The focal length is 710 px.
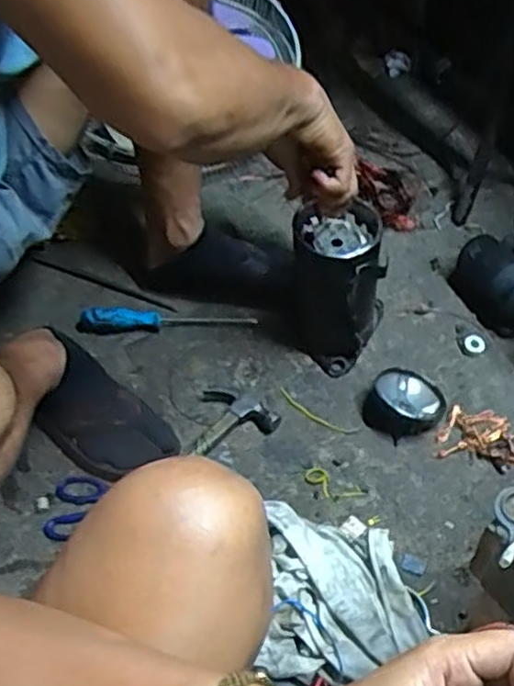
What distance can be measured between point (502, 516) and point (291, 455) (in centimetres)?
45.1

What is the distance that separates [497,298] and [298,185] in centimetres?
37.7

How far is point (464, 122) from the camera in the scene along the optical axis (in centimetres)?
123.9

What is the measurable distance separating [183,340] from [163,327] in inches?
1.40

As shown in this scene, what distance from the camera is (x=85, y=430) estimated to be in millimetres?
963

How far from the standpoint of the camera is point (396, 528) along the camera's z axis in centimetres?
89.4

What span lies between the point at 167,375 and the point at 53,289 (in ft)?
0.75

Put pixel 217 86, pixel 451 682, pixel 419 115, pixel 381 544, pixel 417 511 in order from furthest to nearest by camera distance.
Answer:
pixel 419 115 > pixel 417 511 > pixel 381 544 > pixel 217 86 > pixel 451 682

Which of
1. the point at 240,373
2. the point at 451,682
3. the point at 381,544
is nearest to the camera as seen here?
the point at 451,682

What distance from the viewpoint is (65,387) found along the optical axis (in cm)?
94.0

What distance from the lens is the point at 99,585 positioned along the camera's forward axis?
40.6 cm

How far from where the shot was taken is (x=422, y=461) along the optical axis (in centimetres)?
95.6

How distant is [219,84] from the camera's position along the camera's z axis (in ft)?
1.98

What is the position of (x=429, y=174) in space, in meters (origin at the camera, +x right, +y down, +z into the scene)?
(0.314, -0.292, 1.313)

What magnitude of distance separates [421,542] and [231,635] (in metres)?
0.51

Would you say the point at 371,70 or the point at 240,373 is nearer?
the point at 240,373

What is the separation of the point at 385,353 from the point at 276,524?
0.37m

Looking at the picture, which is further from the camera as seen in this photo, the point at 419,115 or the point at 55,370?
the point at 419,115

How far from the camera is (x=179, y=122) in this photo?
583 millimetres

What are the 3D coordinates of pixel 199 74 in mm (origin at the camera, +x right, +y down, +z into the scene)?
(-36, -191, 592)

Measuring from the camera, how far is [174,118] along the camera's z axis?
581mm

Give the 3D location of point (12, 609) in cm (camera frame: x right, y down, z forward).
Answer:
(-13.0, 14.5, 38.7)
